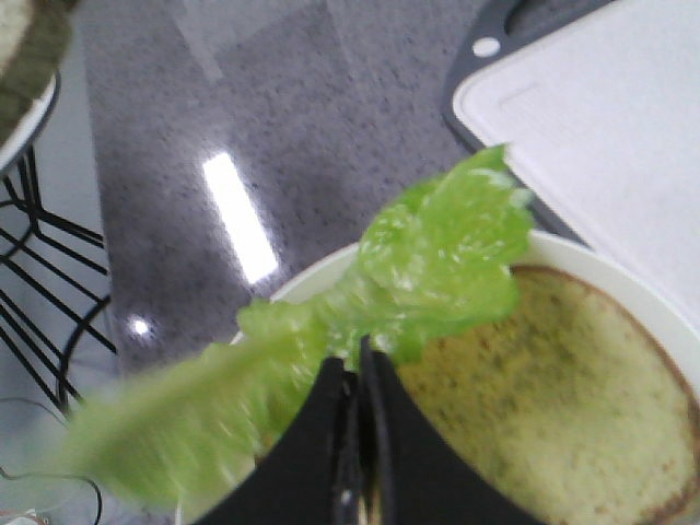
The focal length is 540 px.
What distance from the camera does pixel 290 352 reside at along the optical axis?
16.6 cm

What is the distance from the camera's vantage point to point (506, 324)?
0.628ft

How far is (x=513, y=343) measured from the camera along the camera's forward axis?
18.7cm

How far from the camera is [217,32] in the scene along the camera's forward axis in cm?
44.7

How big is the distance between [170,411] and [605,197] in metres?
0.193

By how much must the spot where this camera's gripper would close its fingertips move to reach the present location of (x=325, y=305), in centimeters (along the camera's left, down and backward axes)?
(1.0, -1.4, -5.3)

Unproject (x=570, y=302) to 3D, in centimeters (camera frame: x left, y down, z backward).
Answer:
(-7.9, 1.8, -19.1)

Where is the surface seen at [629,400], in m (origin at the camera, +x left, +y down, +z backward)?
(-0.087, 0.046, -0.167)

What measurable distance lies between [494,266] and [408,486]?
96 millimetres

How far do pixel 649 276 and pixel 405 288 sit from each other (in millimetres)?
109

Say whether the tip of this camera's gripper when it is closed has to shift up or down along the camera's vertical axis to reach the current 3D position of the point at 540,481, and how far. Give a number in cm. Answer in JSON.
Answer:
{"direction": "down", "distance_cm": 3.6}

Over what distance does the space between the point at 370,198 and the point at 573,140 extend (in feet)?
0.335

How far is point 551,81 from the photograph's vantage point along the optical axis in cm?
28.7

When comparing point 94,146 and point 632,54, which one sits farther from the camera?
point 94,146

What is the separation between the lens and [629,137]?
0.822 ft

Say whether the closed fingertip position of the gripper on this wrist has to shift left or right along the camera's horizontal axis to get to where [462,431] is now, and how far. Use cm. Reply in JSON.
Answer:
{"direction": "right", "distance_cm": 3.4}

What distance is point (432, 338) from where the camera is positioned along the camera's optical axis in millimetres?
156

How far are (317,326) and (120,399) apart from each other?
66 millimetres

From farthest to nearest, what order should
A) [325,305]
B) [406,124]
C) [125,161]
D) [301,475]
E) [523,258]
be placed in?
[125,161]
[406,124]
[523,258]
[325,305]
[301,475]

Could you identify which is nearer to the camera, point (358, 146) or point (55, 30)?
point (55, 30)

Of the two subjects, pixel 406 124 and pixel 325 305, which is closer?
pixel 325 305

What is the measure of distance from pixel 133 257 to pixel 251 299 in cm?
9.0

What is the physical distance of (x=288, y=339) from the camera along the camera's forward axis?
0.551ft

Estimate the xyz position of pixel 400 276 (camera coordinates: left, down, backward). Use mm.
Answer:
(-16, 8, -161)

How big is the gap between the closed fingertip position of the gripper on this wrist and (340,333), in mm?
47

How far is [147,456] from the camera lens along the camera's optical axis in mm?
166

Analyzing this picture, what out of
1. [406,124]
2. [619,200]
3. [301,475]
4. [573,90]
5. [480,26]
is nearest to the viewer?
[301,475]
